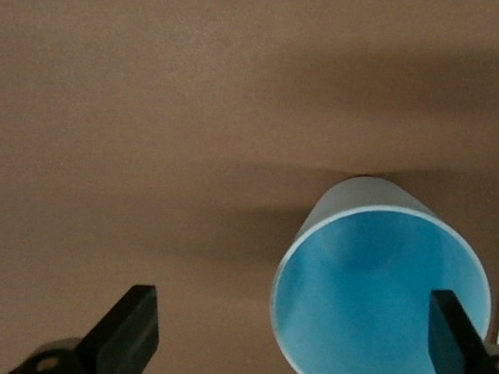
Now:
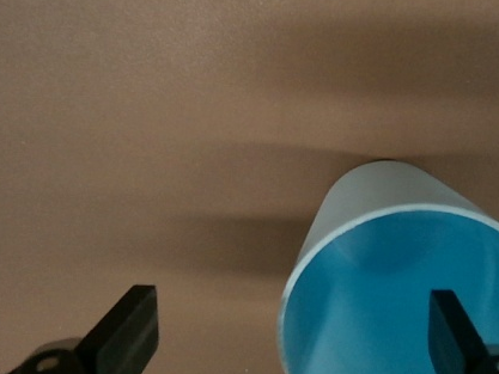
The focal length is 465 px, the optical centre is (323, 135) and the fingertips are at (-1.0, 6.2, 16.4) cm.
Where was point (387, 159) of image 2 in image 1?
[366, 175]
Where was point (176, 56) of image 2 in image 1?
[189, 91]
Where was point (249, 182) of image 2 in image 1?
[249, 194]
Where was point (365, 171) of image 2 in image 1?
[348, 185]
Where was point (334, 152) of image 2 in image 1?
[322, 168]
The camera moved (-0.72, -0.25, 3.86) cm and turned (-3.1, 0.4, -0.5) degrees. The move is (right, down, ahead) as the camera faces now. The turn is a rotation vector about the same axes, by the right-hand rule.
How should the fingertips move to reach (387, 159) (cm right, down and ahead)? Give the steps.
Match in image 1: (366, 175)
Lens distortion: small
With the camera's turn undone = (366, 175) rotated by (3.1, -0.4, 0.5) degrees = (362, 150)
Parallax in x = 362 - 387 = -25 px
Pixels from centre = 362 - 323 = 39 px
Depth = (focal length * move right - pixels from centre * move ahead) / parallax = (465 * (-0.72) - 39 * 3.86) / (-25) = (-334.8 - 150.54) / (-25) = -485.34 / (-25) = 19.4 cm
Right of the camera = (x - centre x) * depth / focal length = (387 - 323) * 19.4 / 465 = 2.7 cm
Down from the camera = (y - centre y) * depth / focal length = (159 - 135) * 19.4 / 465 = 1.0 cm
Offset = (right, down, depth) - fingertips = (2.7, 1.0, 19.4) - (-1.0, 6.2, 16.4) = (3.7, -5.2, 3.0) cm
Would the fingertips close on that exact spot? no
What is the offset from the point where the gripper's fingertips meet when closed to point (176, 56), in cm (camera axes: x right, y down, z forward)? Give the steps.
Match in image 1: (189, 91)
Lens distortion: small
With the camera's turn undone = (189, 91) rotated by (3.1, -0.4, 0.5) degrees = (185, 64)
Parallax in x = 185 - 176 = 9 px, too small to triangulate
Depth by eye: about 19.4 cm
Right of the camera = (x - centre x) * depth / focal length = (176 - 323) * 19.4 / 465 = -6.1 cm
Down from the camera = (y - centre y) * depth / focal length = (56 - 135) * 19.4 / 465 = -3.3 cm
Offset = (right, down, depth) - fingertips = (-6.1, -3.3, 19.4) - (-1.0, 6.2, 16.4) = (-5.1, -9.5, 3.0) cm
Would the fingertips close on that exact spot? no
